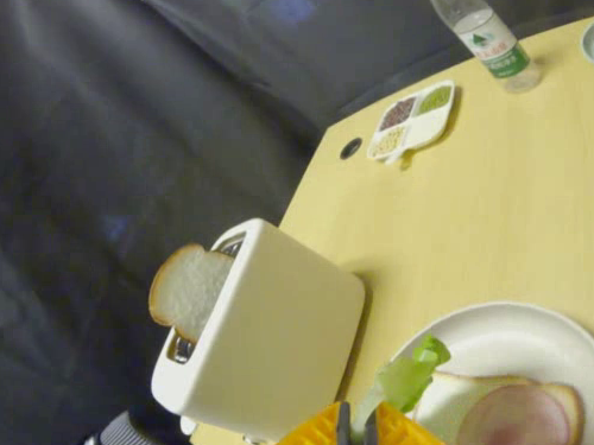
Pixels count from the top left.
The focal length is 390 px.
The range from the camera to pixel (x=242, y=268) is 13.6in.
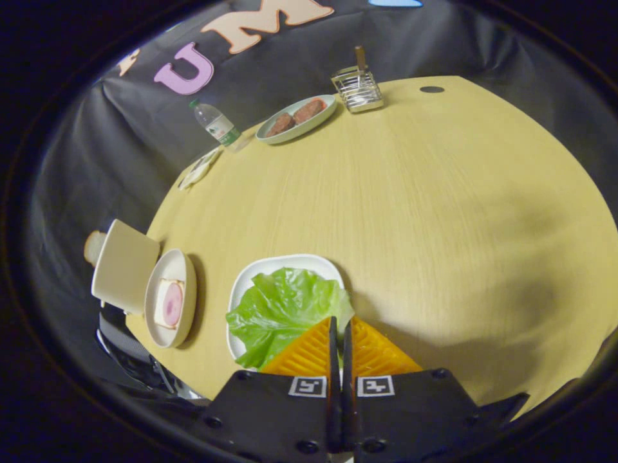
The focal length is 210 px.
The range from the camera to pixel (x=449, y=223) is 6.6in.
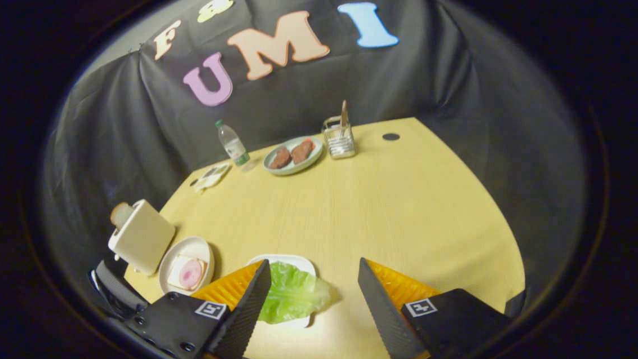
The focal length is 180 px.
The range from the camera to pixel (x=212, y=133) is 35.0in.
